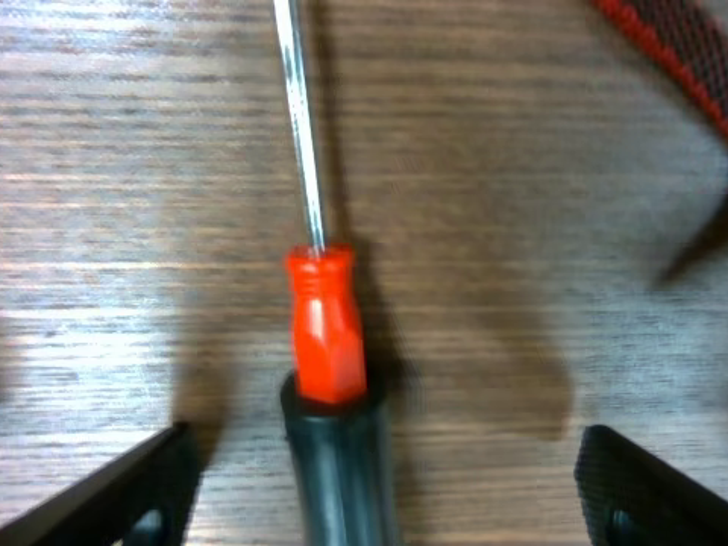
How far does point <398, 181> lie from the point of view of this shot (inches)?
3.0 inches or so.
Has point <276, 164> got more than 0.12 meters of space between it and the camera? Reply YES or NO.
NO
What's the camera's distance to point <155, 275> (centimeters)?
About 8.3 centimeters.
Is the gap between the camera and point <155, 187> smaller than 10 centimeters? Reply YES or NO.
YES
